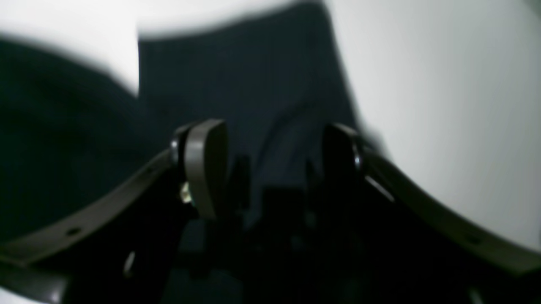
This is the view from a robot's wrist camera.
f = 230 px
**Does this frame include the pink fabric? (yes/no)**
No

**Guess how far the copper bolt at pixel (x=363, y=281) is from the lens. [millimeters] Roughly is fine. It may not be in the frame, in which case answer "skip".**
skip

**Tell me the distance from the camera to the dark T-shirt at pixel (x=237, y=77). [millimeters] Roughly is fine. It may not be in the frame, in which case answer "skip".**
Approx. 212 mm

